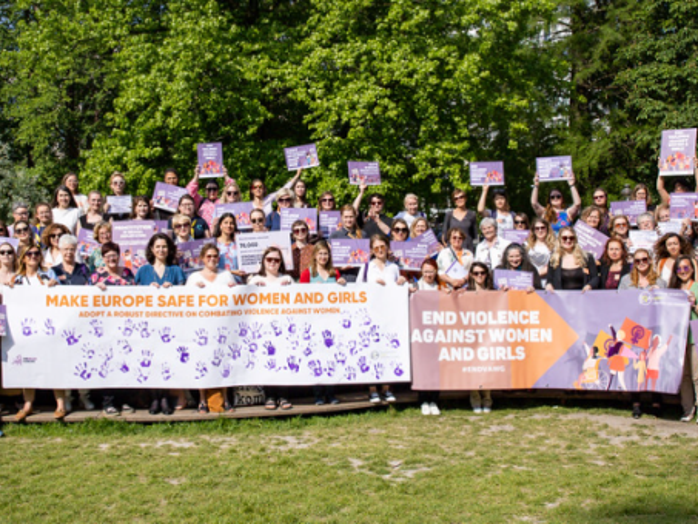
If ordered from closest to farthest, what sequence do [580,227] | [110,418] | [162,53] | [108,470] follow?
1. [108,470]
2. [110,418]
3. [580,227]
4. [162,53]

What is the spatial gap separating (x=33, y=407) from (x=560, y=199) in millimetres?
7770

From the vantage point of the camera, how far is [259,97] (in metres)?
20.5

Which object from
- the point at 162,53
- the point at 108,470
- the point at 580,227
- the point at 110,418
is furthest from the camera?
the point at 162,53

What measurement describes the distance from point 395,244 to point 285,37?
11966 millimetres

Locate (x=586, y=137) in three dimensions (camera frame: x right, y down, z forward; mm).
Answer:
(7244, -3793, 25254)

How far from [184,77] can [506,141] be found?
9.41 meters

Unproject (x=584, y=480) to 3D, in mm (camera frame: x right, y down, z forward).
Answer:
(1991, 1844, 6986)

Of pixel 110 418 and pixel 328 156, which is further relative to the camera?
pixel 328 156

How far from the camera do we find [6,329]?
8901 millimetres

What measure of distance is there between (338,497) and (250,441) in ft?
6.74

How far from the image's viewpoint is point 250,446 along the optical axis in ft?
26.7

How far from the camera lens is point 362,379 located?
9.37 m

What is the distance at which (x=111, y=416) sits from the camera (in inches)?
352

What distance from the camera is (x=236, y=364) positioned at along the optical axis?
9.13m

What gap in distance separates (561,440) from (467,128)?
45.4 ft

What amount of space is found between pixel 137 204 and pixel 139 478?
484 cm

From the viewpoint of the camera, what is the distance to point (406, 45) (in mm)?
19074

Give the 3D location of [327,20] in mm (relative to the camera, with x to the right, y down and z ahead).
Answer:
(-526, -5839, 19730)

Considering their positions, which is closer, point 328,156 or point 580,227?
point 580,227

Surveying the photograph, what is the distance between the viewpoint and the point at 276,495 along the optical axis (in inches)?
258

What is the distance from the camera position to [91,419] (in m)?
8.83

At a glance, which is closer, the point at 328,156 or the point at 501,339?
the point at 501,339
